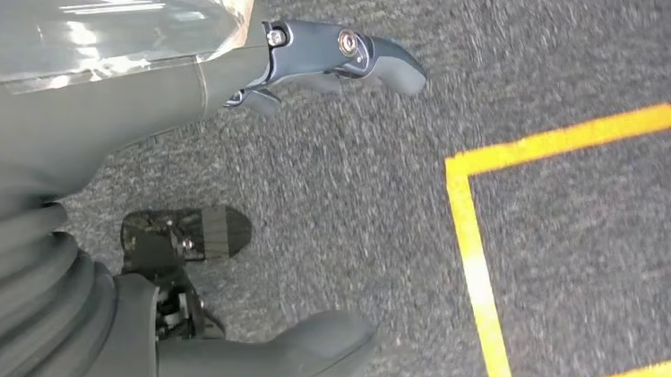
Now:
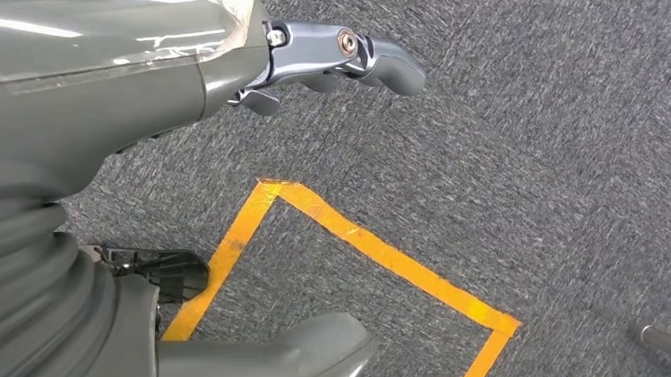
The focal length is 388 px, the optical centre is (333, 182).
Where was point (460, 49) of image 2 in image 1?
out of view
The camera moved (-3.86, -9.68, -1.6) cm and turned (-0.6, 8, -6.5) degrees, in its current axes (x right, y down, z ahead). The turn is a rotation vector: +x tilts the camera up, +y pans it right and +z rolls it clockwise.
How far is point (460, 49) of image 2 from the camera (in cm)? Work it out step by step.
Match in image 1: out of view, so can't triangulate
Depth by eye ≈ 39.0 cm
